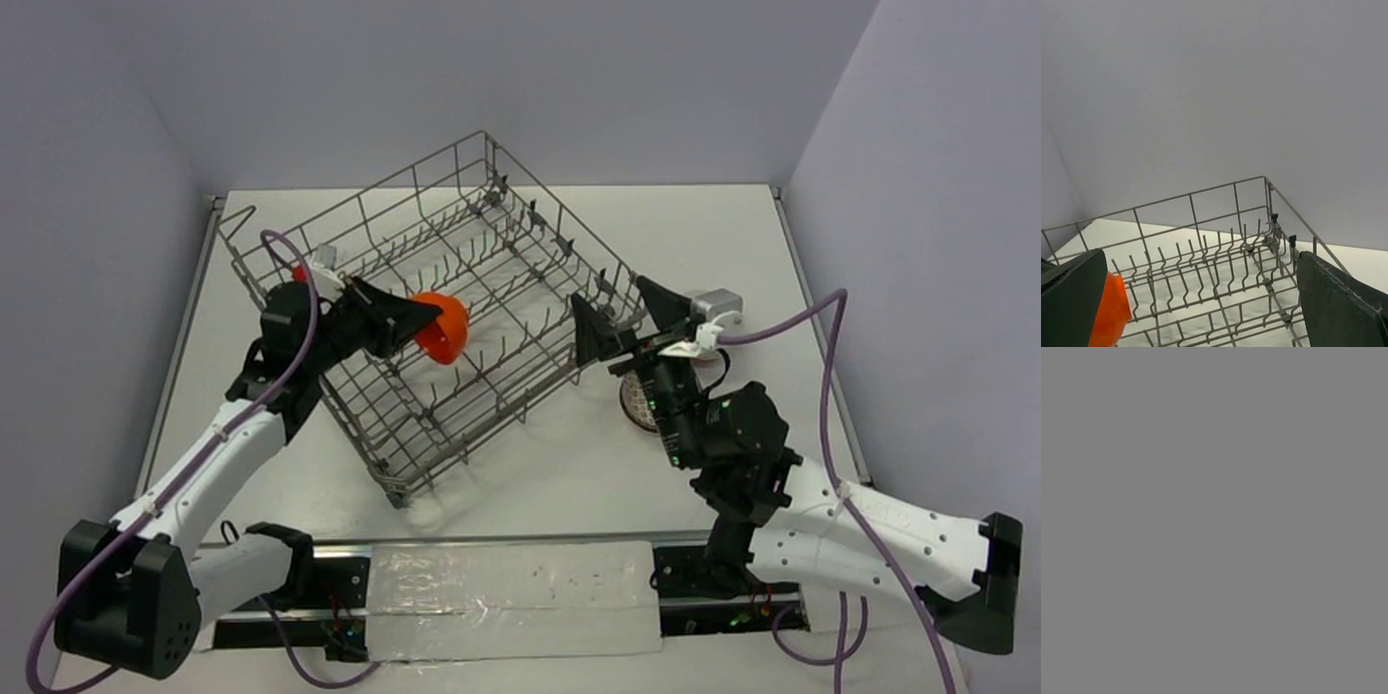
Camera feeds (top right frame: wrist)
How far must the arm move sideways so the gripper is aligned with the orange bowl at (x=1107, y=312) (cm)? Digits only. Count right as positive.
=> -10.1
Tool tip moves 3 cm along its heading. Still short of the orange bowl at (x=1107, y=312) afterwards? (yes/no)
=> Yes
